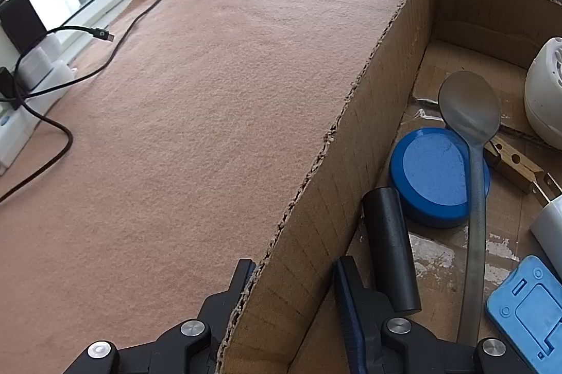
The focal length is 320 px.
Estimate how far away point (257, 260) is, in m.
0.141
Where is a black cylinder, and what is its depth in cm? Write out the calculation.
Location: (390, 248)
Endpoints: (370, 256), (411, 248)
Span in pixels = √((411 − 370)² + (256 − 248)²) = 42 px
Actual span ≈ 1.6 cm
Distance from the camera = focal length × actual span ÷ span in pixels = 320 × 1.6 ÷ 42 = 12.2 cm
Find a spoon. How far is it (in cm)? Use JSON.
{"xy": [472, 132], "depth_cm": 13.7}
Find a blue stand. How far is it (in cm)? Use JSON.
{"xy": [551, 333], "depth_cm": 9.0}
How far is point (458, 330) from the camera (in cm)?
10.8
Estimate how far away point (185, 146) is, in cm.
18.5
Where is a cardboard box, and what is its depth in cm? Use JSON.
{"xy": [330, 174], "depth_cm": 9.7}
